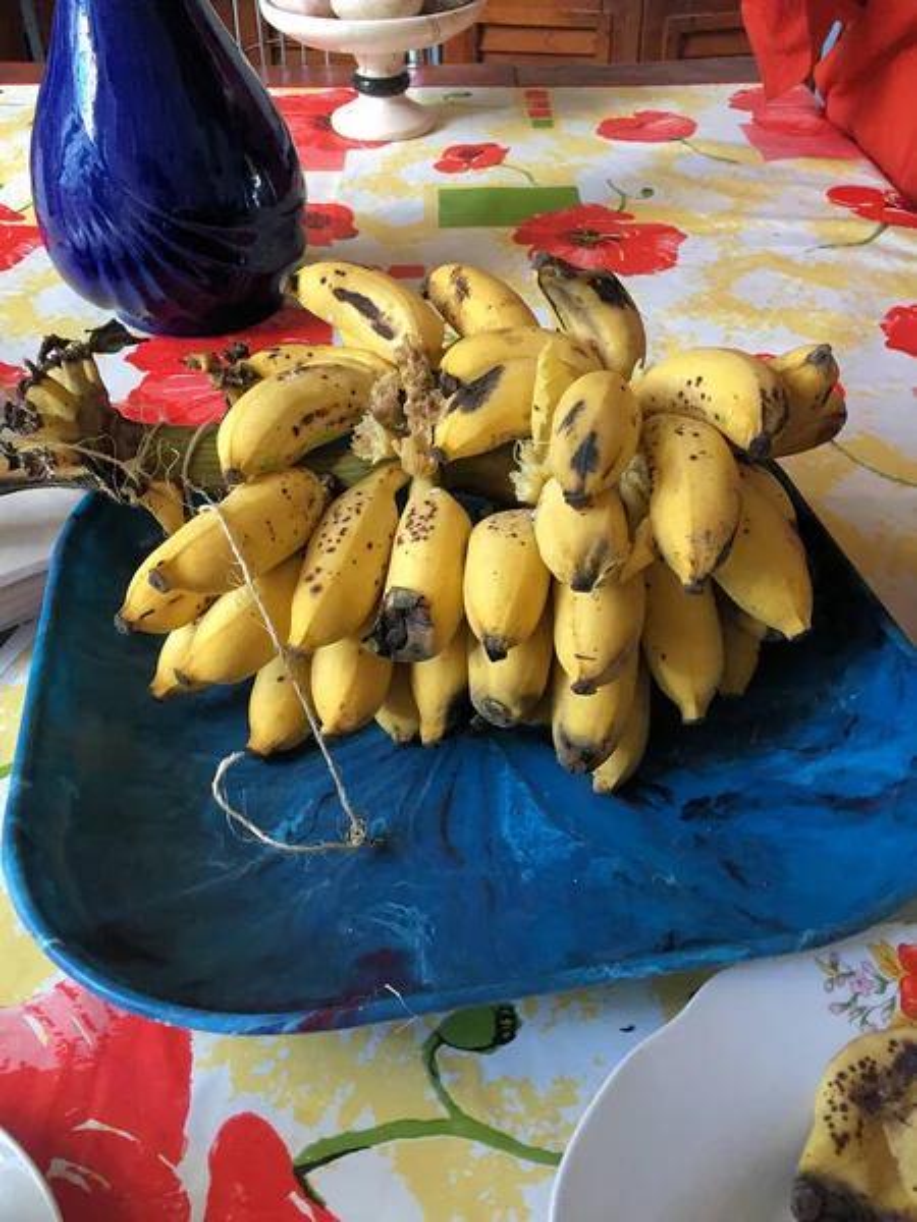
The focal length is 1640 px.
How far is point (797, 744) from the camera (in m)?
0.796
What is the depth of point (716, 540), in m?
0.684
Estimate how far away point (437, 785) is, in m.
0.796
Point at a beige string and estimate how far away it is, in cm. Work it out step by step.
Position in the image: (227, 762)
Endpoints: (198, 489), (316, 852)
Size in pixels = √((316 − 198)² + (852 − 489)²) = 382 px
Actual size ≈ 17.7 cm
Distance = focal length × actual size ÷ size in pixels = 1640 × 17.7 ÷ 382 = 76.0 cm
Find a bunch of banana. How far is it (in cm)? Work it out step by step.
Position in the image: (536, 567)
Endpoints: (145, 561), (842, 420)
Size in pixels = √((842 − 145)² + (561 − 420)²) = 711 px
Actual size ≈ 32.4 cm
Distance = focal length × actual size ÷ size in pixels = 1640 × 32.4 ÷ 711 = 74.7 cm
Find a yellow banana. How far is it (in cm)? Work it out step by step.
Position in the image: (347, 563)
Endpoints: (306, 652), (390, 463)
Size in pixels = √((390 − 306)² + (652 − 463)²) = 207 px
Actual size ≈ 9.4 cm
Distance = focal length × actual size ÷ size in pixels = 1640 × 9.4 ÷ 207 = 74.5 cm
